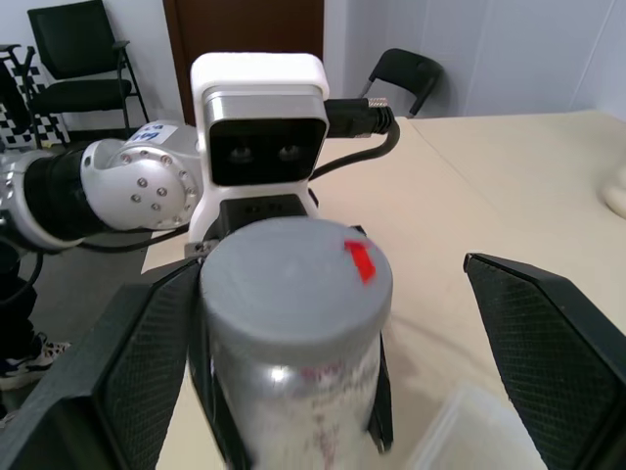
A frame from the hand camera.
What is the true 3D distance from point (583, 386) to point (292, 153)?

approx. 114 millimeters

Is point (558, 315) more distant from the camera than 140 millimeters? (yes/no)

no

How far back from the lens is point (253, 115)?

approx. 125 millimeters

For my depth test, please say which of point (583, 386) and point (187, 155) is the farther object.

point (187, 155)

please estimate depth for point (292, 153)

approx. 147 millimeters

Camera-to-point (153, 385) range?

approx. 70 millimeters

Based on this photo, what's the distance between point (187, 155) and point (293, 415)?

approx. 176 millimeters

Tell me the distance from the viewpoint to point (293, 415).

approx. 89 millimeters

